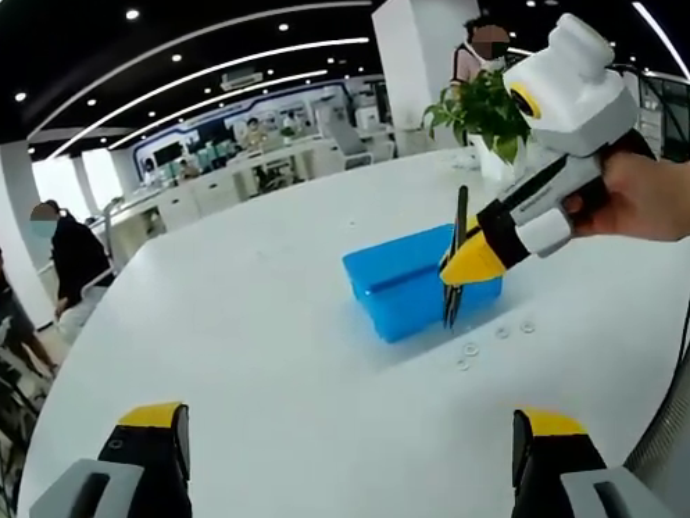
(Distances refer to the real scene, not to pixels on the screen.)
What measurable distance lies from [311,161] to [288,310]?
2.705 meters

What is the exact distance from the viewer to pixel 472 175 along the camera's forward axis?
0.773 m

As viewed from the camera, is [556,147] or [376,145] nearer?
[556,147]

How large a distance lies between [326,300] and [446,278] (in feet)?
0.719

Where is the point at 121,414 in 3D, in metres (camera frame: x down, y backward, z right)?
(0.192, -0.248, -0.284)

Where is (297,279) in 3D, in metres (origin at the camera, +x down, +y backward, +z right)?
(0.032, -0.450, -0.073)

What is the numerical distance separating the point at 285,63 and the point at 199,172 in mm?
2556

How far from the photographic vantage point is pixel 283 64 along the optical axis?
446.8cm

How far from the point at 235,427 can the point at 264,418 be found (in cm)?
3.2

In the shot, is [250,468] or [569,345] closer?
[250,468]

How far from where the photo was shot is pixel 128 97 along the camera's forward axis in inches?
122.28

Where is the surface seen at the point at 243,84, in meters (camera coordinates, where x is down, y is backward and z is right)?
(-3.207, -4.435, -1.867)

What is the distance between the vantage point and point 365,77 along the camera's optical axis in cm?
490.3

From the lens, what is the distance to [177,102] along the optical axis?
4.367m

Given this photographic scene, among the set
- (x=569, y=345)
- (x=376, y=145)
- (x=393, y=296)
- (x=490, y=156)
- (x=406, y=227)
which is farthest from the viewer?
(x=376, y=145)

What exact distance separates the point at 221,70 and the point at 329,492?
565.4cm

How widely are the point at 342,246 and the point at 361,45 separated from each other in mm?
5679

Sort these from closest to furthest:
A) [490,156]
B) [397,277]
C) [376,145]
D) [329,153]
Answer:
[397,277]
[490,156]
[329,153]
[376,145]

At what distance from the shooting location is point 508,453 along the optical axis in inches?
6.17

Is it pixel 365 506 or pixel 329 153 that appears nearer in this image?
pixel 365 506

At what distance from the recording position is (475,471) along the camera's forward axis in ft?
0.506

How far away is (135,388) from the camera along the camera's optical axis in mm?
290

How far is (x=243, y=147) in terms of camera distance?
4669mm
